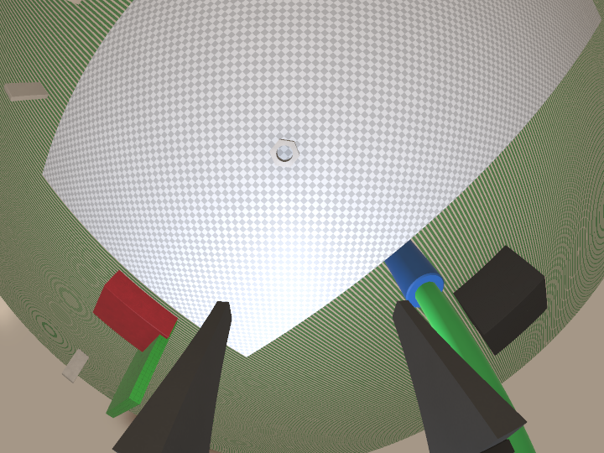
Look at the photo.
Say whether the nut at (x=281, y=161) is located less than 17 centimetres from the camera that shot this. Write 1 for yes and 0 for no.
0
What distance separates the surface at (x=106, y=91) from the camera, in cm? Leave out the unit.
30.5
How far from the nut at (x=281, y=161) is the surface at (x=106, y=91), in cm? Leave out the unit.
35.4
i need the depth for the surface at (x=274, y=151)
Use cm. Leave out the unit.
34.8
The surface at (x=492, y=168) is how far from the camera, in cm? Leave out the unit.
121.0
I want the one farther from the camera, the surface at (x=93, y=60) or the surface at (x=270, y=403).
surface at (x=270, y=403)
